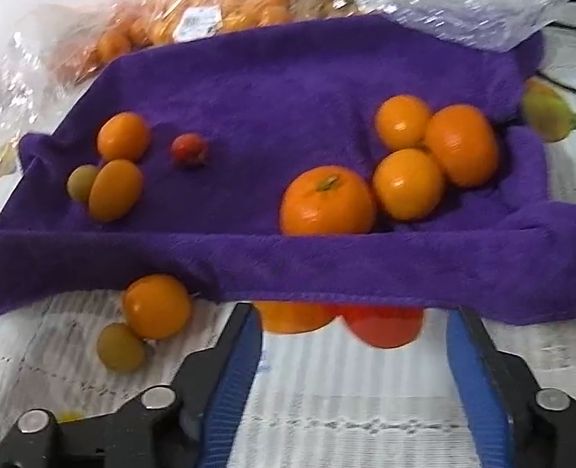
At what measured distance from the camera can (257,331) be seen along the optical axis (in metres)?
0.114

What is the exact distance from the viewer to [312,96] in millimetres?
295

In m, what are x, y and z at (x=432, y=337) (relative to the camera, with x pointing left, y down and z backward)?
(-0.060, 0.045, -0.175)

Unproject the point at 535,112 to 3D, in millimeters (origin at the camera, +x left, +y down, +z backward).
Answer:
(-156, -77, -239)

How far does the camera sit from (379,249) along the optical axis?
6.65 inches

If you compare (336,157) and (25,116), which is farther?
(25,116)

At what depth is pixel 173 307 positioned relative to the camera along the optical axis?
0.648 ft

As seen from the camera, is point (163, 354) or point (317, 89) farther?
point (317, 89)

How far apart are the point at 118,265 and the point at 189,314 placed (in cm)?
4.9

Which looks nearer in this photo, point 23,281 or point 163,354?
point 163,354

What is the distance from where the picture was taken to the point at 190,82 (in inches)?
13.78

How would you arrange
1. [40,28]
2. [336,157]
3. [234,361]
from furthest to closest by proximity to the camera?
[40,28] → [336,157] → [234,361]

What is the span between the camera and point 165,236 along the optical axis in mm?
201

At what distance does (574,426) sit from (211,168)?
0.817 feet

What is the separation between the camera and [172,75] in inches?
13.90

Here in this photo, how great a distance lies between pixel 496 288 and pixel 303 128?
164 mm

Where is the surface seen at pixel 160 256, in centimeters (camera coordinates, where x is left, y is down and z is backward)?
(6.1, 1.1, -20.3)

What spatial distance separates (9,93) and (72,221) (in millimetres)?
238

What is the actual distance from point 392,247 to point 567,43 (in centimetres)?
25.2

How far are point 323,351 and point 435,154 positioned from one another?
0.344 ft

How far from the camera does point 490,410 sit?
0.074m

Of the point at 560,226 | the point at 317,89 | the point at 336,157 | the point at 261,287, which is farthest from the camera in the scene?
the point at 317,89

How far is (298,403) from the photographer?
17.4cm
